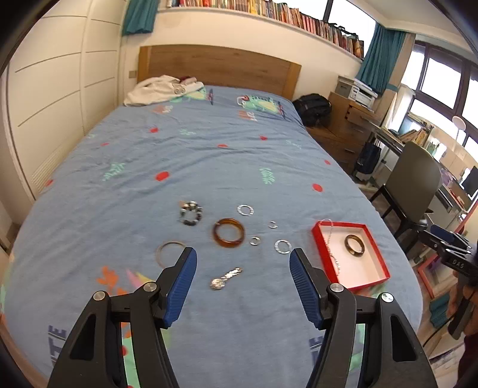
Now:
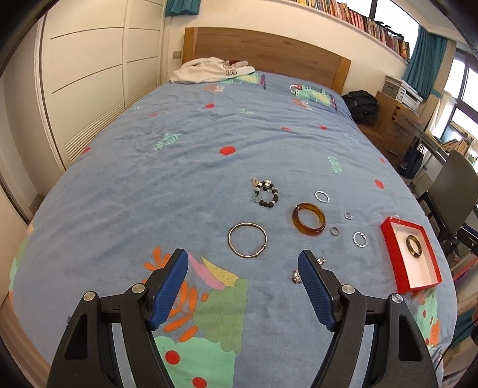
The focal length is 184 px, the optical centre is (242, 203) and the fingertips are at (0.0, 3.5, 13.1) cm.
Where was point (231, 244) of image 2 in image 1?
[159, 259]
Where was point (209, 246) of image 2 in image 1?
[142, 262]
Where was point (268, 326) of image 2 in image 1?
[190, 326]
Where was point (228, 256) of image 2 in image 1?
[156, 270]
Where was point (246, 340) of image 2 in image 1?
[173, 337]
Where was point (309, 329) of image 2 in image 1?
[228, 329]
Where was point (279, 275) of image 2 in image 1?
[199, 283]
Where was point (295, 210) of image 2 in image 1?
[215, 226]
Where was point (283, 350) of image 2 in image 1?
[205, 346]
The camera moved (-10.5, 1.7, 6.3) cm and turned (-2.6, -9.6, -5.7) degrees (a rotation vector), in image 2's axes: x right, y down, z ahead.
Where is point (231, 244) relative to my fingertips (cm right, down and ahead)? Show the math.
Same point in image 1: (159, 259)
Lens distortion: too large to triangulate
Depth ~ 31.0 cm
Right of the camera ~ -2.0 cm
Down from the camera ~ 7.0 cm
From the fingertips = (right, down, depth) - fingertips = (-2.0, 7.0, 31.0) - (0.0, 3.5, 13.1) = (-2.0, 3.5, 17.9) cm
Between the fingers? no
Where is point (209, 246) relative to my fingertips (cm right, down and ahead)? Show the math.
Same point in image 1: (142, 262)
Lens distortion: too large to triangulate
Depth ~ 29.9 cm
Right of the camera ~ -5.6 cm
Down from the camera ~ 7.2 cm
From the fingertips = (right, down, depth) - fingertips = (-5.6, 7.2, 29.9) - (0.0, 3.5, 13.1) = (-5.6, 3.7, 16.8) cm
Between the fingers? no
